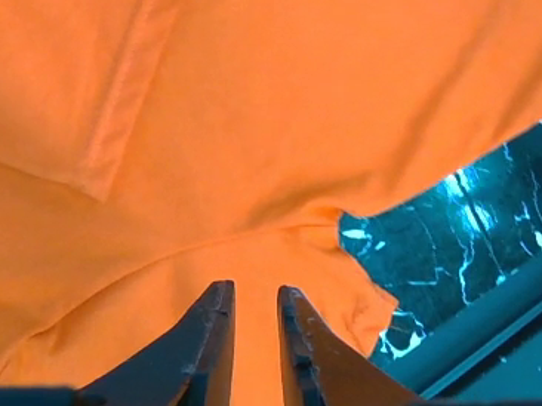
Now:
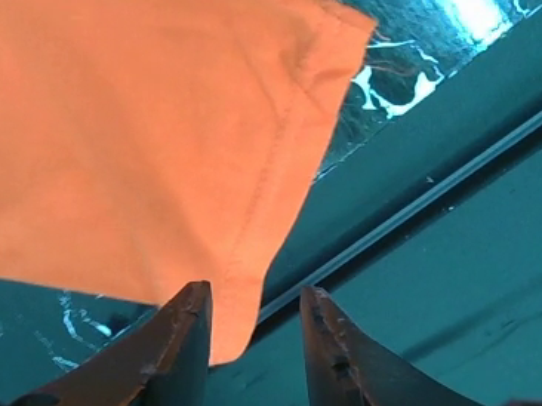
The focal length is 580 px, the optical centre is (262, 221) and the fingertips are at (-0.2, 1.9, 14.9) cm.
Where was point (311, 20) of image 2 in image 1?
[368, 295]
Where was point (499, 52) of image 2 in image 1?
[454, 323]
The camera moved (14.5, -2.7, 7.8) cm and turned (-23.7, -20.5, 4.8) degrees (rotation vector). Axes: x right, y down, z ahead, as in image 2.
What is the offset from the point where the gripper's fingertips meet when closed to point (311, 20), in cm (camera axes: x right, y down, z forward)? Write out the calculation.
Same point in image 1: (368, 295)
Lens distortion: small
With the camera's turn undone = (368, 295) rotated by (23.7, 20.5, -4.8) degrees = (617, 19)
Disparity in x = 617 - 311 = 306 px
Pixels from centre = 617 - 262 = 355 px
Depth = (focal length * move right - pixels from centre * move ahead) / disparity = (580 * 14.5 - 355 * 7.8) / 306 = (8410 - 2769) / 306 = 5641 / 306 = 18.4 cm
Right of the camera = (x - centre x) * depth / focal length = (311 - 262) * 18.4 / 580 = 1.6 cm
Down from the camera = (y - centre y) * depth / focal length = (20 - 221) * 18.4 / 580 = -6.4 cm
From the fingertips = (right, down, depth) - fingertips = (1.6, -6.4, 18.4) - (-0.2, 1.9, 14.9) = (1.8, -8.3, 3.5) cm
Between the fingers? no
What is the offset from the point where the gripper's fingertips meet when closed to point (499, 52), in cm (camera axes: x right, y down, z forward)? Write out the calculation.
Same point in image 1: (454, 323)
Lens distortion: small
With the camera's turn undone = (454, 323) rotated by (23.7, 20.5, -4.8) degrees = (738, 41)
Disparity in x = 738 - 499 = 239 px
Pixels from centre = 738 - 262 = 476 px
Depth = (focal length * move right - pixels from centre * move ahead) / disparity = (580 * 14.5 - 476 * 7.8) / 239 = (8410 - 3712.8) / 239 = 4697.2 / 239 = 19.7 cm
Right of the camera = (x - centre x) * depth / focal length = (499 - 262) * 19.7 / 580 = 8.0 cm
Down from the camera = (y - centre y) * depth / focal length = (52 - 221) * 19.7 / 580 = -5.7 cm
From the fingertips = (right, down, depth) - fingertips = (8.0, -5.7, 19.7) - (-0.2, 1.9, 14.9) = (8.2, -7.6, 4.8) cm
Between the fingers? no
